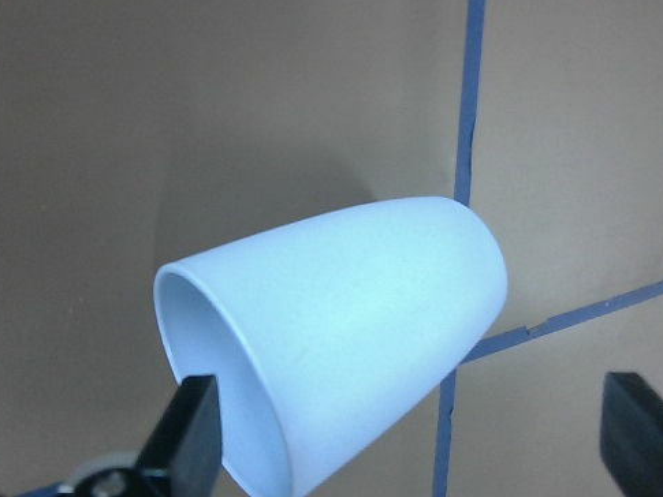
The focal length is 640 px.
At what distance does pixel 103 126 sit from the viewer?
7.80 inches

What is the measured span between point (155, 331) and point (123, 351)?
0.040 ft

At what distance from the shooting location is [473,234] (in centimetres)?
22.0

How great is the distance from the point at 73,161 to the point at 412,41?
0.133 meters

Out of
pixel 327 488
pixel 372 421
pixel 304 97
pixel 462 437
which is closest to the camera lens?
pixel 372 421

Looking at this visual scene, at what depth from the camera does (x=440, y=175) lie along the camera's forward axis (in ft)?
0.900

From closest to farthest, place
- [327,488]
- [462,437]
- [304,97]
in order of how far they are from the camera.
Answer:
1. [304,97]
2. [327,488]
3. [462,437]

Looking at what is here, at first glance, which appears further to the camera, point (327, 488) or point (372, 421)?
point (327, 488)

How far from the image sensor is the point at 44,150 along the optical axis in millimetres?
192

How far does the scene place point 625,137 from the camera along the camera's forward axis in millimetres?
336

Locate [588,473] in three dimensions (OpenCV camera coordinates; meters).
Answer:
(0.169, 0.148, 0.415)

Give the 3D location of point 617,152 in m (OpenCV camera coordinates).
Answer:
(0.154, -0.052, 0.336)

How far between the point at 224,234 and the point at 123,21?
7.7 cm

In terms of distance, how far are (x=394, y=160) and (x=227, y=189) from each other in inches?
2.84

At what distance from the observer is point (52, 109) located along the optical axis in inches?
7.47

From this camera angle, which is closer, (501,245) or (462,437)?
(501,245)

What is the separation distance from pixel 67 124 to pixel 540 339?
0.855 ft

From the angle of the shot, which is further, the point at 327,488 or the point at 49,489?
the point at 327,488

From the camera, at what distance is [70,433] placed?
0.221m

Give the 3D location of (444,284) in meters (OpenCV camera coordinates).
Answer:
(0.036, 0.011, 0.200)

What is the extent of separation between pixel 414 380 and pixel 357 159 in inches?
3.75

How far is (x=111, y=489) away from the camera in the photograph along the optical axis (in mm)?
100

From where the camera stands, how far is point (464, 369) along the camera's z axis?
0.319 m
